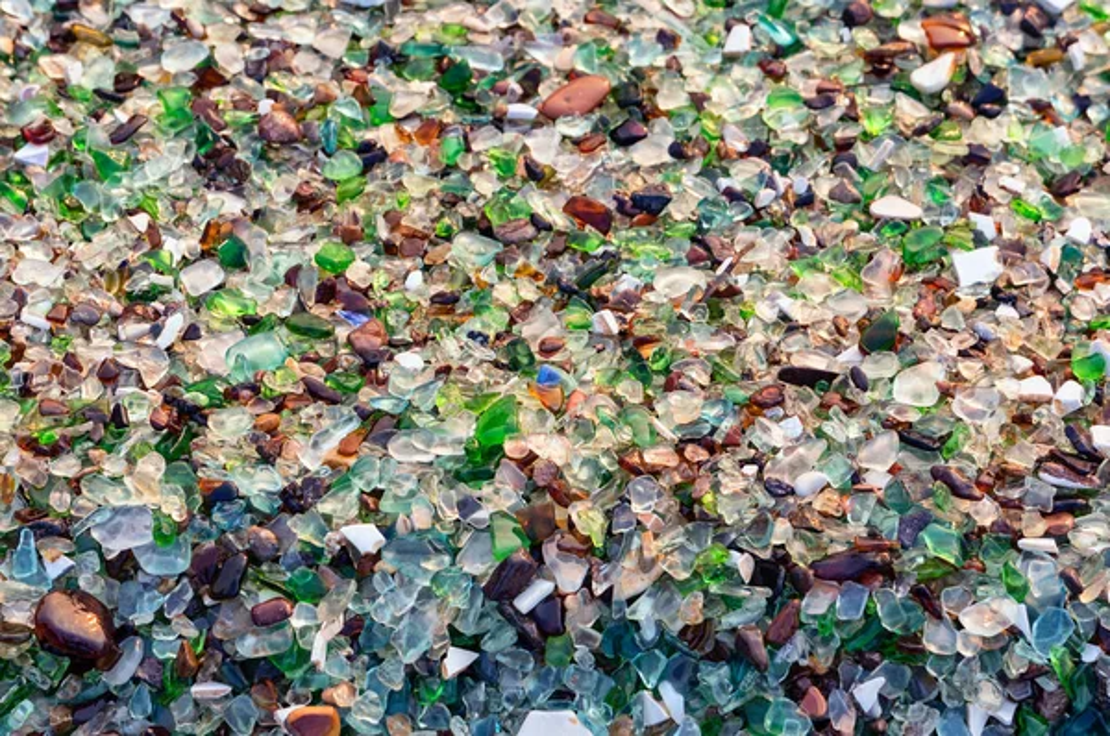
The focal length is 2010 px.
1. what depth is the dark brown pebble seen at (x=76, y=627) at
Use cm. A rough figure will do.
The depth is 68 cm.
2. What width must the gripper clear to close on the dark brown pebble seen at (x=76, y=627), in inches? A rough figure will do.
That'd be about 1 in.
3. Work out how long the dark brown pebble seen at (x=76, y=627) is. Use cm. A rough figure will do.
Probably 3 cm.
